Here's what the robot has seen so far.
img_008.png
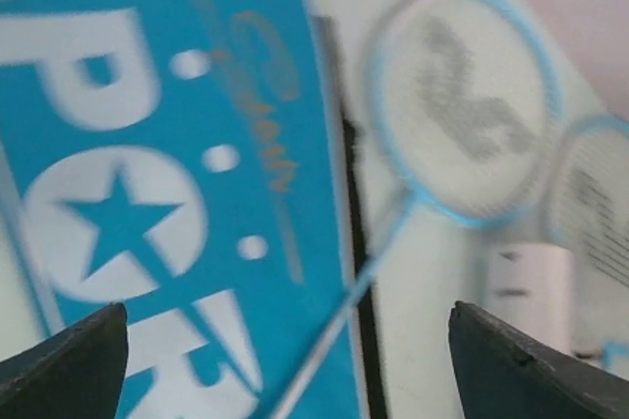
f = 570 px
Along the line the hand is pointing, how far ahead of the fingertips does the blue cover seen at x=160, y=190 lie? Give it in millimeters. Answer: 175 mm
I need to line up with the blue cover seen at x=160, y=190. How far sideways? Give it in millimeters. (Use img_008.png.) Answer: Left by 82 mm
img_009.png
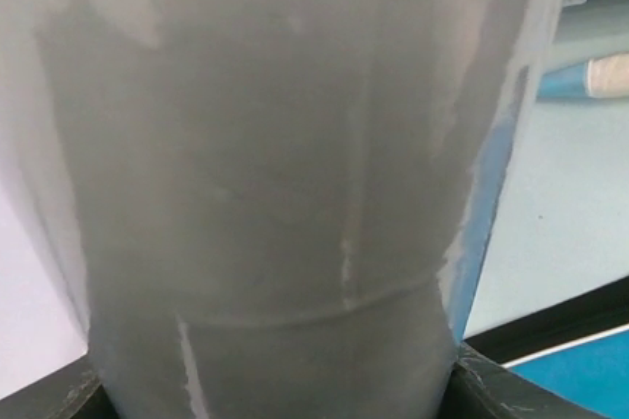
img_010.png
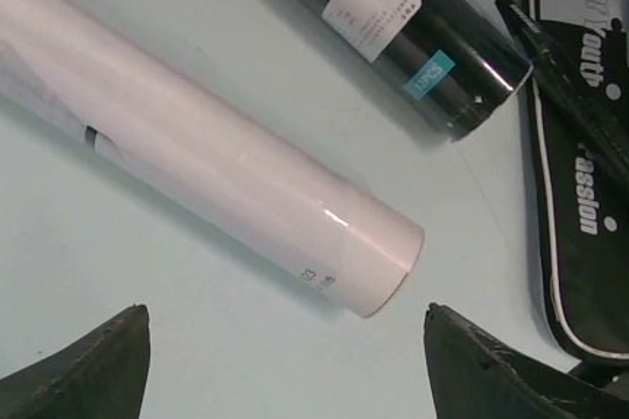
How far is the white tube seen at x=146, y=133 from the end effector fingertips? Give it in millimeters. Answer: 187 mm
